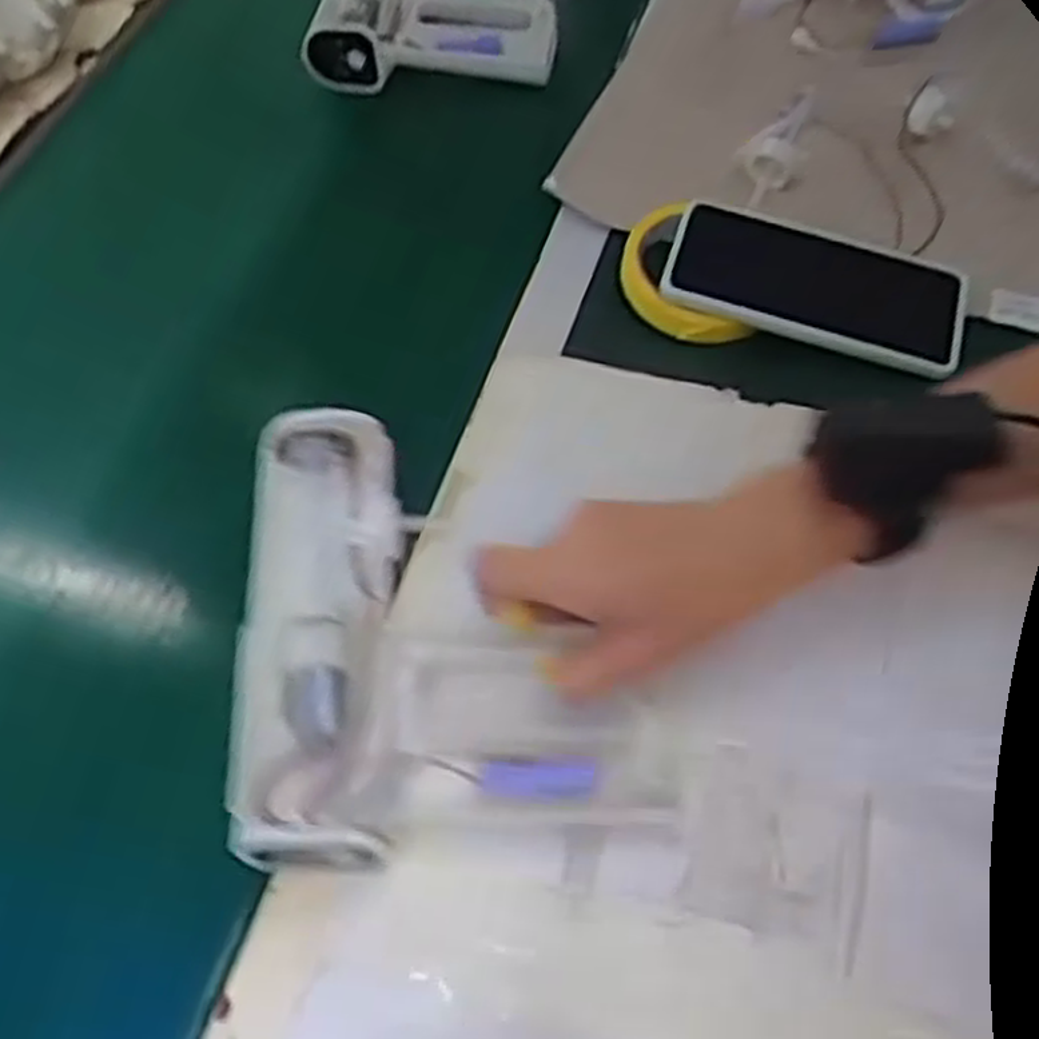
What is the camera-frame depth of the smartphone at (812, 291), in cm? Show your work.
Edge pixels: (672, 245), (964, 329)
True span across the view ~ 17.3 cm
Apparent span = sqrt((964 - 672)**2 + (329 - 245)**2) = 304 px
Focal length ~ 1070 px
Depth = focal length * true span / apparent span = 1070 * 17.3 / 304 = 60.9 cm
